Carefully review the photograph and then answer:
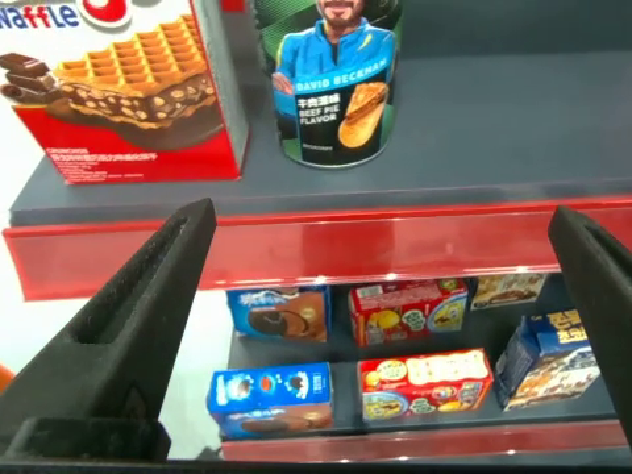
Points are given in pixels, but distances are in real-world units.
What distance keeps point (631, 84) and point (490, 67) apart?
3.56 inches

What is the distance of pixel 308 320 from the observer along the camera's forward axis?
0.559m

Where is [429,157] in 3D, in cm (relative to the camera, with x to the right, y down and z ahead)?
(6.3, -4.4, 23.5)

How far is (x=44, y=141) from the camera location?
0.726 feet

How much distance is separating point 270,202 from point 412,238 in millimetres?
76

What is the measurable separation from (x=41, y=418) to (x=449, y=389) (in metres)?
0.465

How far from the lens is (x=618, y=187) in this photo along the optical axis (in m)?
0.213

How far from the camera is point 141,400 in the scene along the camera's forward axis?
86mm

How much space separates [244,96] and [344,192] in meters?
0.108

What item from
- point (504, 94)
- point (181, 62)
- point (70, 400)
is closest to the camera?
point (70, 400)

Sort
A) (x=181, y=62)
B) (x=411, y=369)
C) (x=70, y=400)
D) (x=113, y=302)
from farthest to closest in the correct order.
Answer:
1. (x=411, y=369)
2. (x=181, y=62)
3. (x=113, y=302)
4. (x=70, y=400)

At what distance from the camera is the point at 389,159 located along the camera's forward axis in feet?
0.778

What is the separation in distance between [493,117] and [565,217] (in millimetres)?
159

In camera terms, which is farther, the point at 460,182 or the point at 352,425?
the point at 352,425

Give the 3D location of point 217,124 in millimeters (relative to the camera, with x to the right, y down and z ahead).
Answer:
(-47, -54, 212)

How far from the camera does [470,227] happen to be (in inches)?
8.56

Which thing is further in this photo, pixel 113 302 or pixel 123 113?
pixel 123 113

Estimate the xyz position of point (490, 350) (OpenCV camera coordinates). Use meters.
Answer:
(0.231, 0.151, 0.555)

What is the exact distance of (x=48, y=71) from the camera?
0.191 meters

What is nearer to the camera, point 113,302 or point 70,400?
point 70,400

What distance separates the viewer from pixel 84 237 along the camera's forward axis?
0.748 feet

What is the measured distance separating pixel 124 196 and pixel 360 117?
0.425ft

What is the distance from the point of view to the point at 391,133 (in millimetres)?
251
